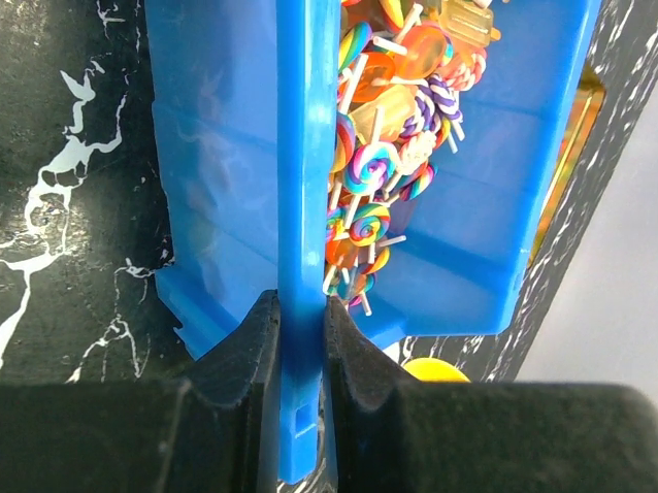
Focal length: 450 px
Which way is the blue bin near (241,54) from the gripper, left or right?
Left.
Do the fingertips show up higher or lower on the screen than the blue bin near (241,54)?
Lower.
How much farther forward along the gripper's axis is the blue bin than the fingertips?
1.8 inches.
